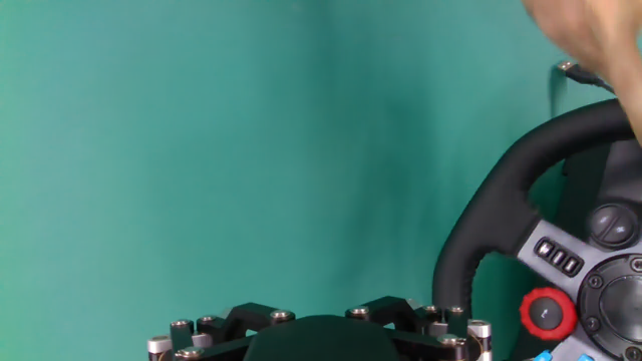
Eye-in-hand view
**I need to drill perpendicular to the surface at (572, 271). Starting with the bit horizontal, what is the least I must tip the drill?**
53 degrees

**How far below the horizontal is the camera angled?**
89 degrees

